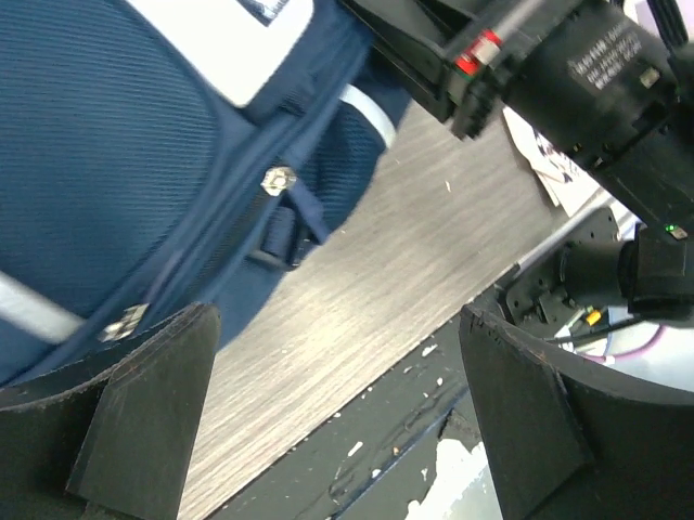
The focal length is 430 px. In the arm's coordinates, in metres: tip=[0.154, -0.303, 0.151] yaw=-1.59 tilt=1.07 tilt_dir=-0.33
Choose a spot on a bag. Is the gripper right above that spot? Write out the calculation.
Bag: pixel (108, 163)
Spot straight below the gripper: (233, 311)
Offset right in the image: about -0.073 m
Offset up in the image: about 0.052 m
Image right, in the arm's axes = (cos(yaw), sin(yaw)) = (cos(-1.59), sin(-1.59)) = (-0.019, -1.000)
Image up, in the arm's axes = (-sin(yaw), cos(yaw)) = (1.000, -0.019)
Move = offset right * image right + offset up * image up = -0.073 * (-0.019, -1.000) + 0.052 * (1.000, -0.019) = (0.053, 0.072) m
Target = tip + move = (0.154, -0.303) + (0.053, 0.072) = (0.207, -0.231) m
Length of the move = sqrt(0.053^2 + 0.072^2) = 0.089 m
Lined up (within 0.02 m)? 0.089 >= 0.02, so no
